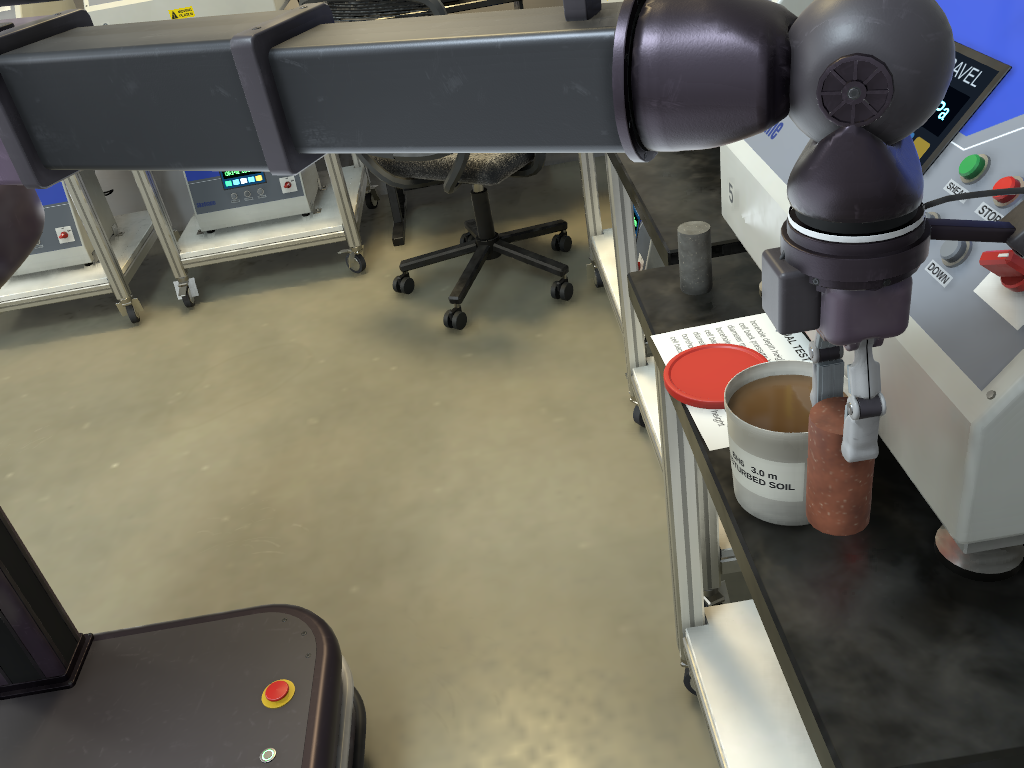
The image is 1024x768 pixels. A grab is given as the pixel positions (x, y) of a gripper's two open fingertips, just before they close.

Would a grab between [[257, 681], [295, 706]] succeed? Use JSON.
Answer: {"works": true}

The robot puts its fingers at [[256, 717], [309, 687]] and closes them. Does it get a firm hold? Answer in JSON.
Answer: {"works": false, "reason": "slips"}

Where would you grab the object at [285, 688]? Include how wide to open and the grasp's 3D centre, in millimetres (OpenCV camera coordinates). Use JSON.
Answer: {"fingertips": [[257, 702], [296, 681]], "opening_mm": 57, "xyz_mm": [-331, 435, 1266]}

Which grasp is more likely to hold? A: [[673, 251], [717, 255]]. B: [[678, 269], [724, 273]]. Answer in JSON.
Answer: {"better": "A", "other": "misses"}

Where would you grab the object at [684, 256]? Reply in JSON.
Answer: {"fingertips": [[669, 254], [720, 251]]}

